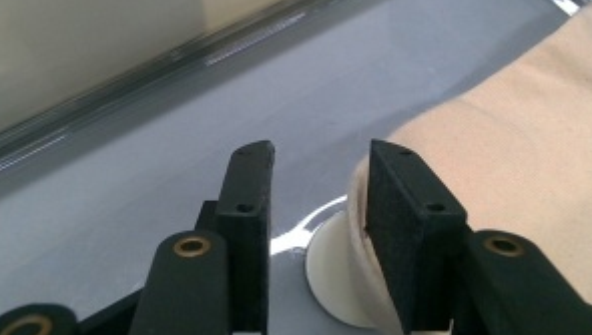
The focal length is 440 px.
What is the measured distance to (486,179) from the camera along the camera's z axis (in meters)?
0.133

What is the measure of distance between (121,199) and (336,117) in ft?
0.262

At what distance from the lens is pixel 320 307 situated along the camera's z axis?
0.131m

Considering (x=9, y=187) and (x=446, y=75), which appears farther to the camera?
(x=446, y=75)

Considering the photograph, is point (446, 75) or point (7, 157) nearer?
point (7, 157)

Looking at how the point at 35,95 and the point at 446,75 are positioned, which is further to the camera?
the point at 446,75

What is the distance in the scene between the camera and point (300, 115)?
0.159 metres

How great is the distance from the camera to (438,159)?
5.31 inches

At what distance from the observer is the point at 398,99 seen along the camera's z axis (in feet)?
0.541

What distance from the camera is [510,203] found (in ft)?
0.426

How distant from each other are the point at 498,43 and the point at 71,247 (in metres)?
0.177

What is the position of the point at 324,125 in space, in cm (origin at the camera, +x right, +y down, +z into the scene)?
(1.0, -1.5, 15.8)

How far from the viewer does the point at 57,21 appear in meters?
0.120

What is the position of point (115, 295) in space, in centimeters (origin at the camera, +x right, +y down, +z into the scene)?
(-5.4, 3.8, 12.9)

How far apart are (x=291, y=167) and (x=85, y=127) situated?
7.5cm

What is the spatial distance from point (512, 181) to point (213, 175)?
9.4 centimetres

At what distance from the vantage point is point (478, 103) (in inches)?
5.73

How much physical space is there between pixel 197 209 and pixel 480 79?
0.118 m

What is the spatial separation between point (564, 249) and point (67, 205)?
0.492 ft

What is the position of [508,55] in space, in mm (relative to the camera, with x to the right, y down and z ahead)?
(85, -45, 177)

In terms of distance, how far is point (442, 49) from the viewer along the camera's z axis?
177mm
